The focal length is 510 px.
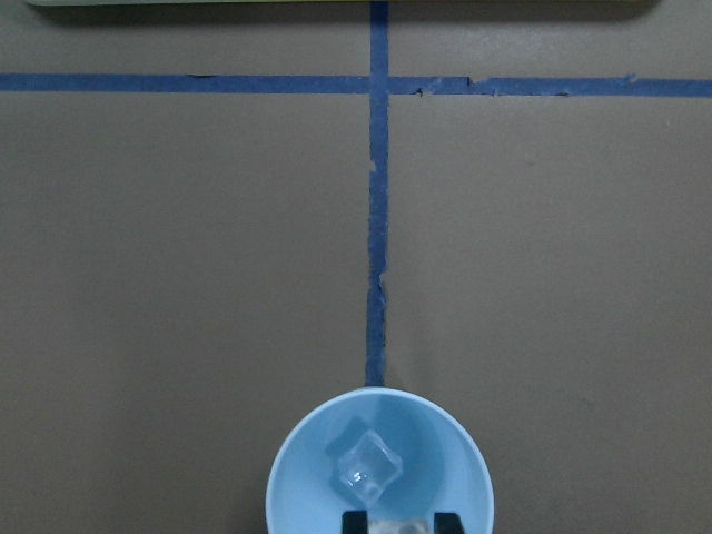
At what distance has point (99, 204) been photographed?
0.270 metres

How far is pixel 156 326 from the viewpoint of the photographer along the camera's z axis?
26.3 centimetres

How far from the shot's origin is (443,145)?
0.271 metres

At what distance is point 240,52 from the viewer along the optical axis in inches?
10.92

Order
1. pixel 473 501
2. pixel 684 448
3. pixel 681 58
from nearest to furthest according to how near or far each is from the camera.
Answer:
pixel 473 501 → pixel 684 448 → pixel 681 58

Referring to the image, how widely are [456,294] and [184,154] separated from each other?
0.161m

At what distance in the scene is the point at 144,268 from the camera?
0.874ft

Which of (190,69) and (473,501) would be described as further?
(190,69)

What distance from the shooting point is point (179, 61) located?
0.910ft

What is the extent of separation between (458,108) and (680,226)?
130 millimetres

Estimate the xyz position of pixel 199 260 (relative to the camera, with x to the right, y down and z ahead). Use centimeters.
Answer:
(-8.2, -0.2, 26.7)

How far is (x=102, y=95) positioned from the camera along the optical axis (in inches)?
10.86

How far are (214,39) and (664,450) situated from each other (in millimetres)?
315

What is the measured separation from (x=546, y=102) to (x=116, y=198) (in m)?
0.233

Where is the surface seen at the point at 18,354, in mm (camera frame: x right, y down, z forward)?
(-174, 46, 263)

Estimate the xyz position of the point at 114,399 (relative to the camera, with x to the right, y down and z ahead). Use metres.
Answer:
(-0.123, 0.068, 0.260)

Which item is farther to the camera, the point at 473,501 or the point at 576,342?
the point at 576,342

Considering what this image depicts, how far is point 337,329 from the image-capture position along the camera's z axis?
262 mm

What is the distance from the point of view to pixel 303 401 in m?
0.259

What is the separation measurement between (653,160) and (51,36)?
0.330m

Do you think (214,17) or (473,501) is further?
(214,17)

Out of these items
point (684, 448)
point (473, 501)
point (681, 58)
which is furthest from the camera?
point (681, 58)

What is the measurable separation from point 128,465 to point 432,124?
233 mm
